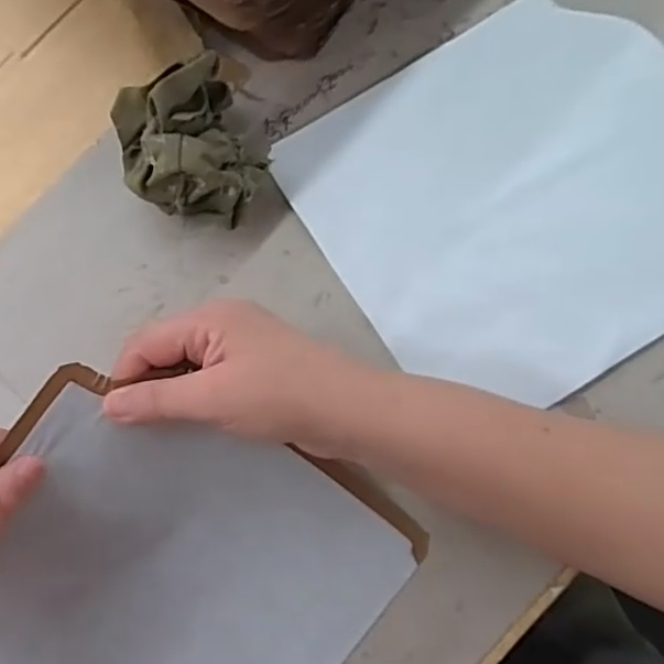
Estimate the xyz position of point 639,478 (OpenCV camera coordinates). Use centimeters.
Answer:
(12.4, 6.1, 29.8)

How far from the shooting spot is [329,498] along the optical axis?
0.36 m

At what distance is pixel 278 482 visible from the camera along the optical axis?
0.36m

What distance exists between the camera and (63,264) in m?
0.40

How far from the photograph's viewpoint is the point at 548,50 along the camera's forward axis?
427mm

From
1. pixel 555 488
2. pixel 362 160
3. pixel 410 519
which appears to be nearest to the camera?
pixel 555 488

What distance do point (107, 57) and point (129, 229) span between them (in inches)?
4.63

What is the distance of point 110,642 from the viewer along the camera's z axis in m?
0.35

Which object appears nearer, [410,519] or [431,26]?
[410,519]

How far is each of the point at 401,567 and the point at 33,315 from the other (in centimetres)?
25.8

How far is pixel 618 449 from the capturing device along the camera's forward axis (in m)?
0.30

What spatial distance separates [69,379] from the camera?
11.95 inches

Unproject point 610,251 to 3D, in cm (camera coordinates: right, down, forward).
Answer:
(14.8, -4.2, 39.9)

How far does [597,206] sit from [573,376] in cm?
9.5

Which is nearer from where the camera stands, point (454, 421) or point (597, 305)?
point (454, 421)

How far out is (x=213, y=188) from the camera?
37.0cm

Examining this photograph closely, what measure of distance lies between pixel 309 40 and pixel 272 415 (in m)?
0.24

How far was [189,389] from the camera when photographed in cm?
30.0

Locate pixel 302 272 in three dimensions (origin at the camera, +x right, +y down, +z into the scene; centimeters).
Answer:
(-1.9, -3.4, 40.2)

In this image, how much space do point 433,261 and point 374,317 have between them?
0.150 ft

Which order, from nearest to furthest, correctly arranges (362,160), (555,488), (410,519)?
(555,488) → (410,519) → (362,160)

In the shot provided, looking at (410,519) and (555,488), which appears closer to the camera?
(555,488)

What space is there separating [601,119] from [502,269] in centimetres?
10.0
